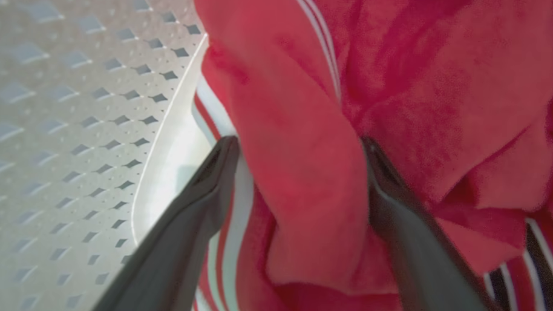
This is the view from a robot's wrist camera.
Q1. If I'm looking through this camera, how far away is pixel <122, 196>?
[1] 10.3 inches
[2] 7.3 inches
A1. [2]

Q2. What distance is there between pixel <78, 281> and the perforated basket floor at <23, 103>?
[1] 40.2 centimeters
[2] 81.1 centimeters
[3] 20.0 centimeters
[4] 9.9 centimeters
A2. [4]

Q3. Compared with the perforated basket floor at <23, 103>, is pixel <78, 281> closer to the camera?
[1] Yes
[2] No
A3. [2]

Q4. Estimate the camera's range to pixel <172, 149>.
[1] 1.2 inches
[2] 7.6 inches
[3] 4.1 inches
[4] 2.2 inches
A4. [2]

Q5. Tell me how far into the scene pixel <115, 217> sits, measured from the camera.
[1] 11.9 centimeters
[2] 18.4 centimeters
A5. [2]

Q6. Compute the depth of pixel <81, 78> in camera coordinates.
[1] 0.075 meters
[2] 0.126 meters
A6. [2]

